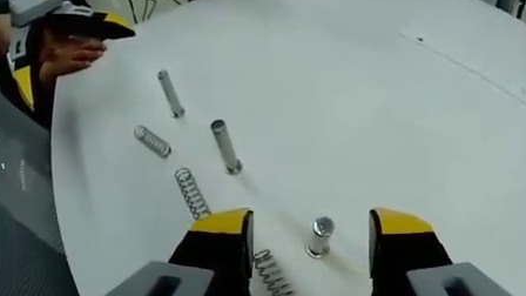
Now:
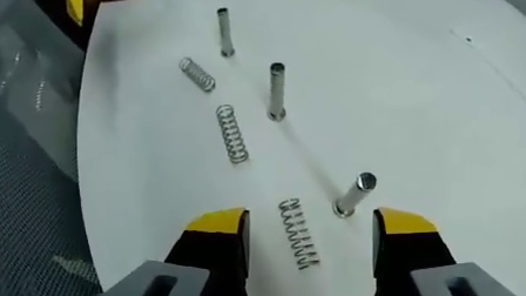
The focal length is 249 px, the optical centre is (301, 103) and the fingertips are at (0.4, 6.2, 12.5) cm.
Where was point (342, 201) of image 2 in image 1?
[312, 244]
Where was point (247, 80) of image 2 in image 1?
[200, 138]
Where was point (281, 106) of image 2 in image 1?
[235, 159]
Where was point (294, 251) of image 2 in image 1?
out of view
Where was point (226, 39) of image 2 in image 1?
[172, 100]
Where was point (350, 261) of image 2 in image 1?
out of view
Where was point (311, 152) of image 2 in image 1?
[273, 199]
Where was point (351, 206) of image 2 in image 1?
[323, 246]
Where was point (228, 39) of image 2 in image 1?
[175, 100]
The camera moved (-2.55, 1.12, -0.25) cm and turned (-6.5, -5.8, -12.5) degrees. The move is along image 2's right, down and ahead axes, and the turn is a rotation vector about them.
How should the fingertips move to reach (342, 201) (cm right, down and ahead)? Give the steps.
Same point in image 1: (312, 244)
Lens distortion: too large to triangulate
Estimated depth ≈ 16.2 cm
Right of the camera ≈ 2.8 cm
Down from the camera ≈ 6.8 cm
From the fingertips = (right, down, depth) − fingertips = (2.8, 6.8, 16.2) − (0.4, 6.2, 12.5) = (2.4, 0.6, 3.7) cm
Is that point where the fingertips would close? no
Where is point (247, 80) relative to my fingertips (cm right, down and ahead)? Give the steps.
Same point in image 1: (200, 138)
Lens distortion: too large to triangulate
Estimated depth ≈ 25.0 cm
Right of the camera ≈ -5.6 cm
Down from the camera ≈ -2.4 cm
From the fingertips = (right, down, depth) − fingertips = (-5.6, -2.4, 25.0) − (0.4, 6.2, 12.5) = (-6.0, -8.6, 12.5) cm
Is that point where the fingertips would close? no
